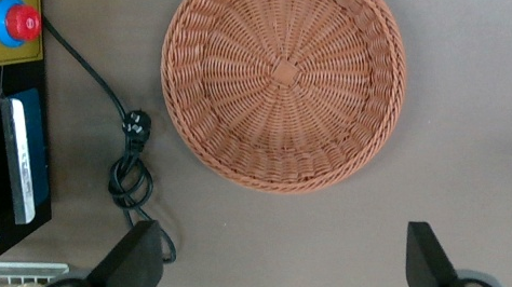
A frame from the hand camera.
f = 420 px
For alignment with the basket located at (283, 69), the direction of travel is left.
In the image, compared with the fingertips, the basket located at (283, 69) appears higher.
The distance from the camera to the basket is 0.537 meters.
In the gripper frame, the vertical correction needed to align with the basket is 0.021 meters up.
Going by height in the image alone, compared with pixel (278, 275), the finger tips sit higher.
